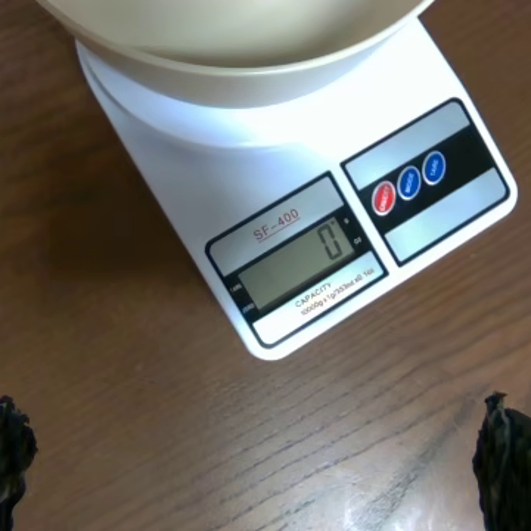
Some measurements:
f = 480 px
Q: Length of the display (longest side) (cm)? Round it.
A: about 5 centimetres
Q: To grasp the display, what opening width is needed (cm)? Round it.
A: about 2 centimetres
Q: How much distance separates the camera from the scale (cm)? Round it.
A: about 22 centimetres
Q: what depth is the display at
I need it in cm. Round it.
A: about 22 centimetres
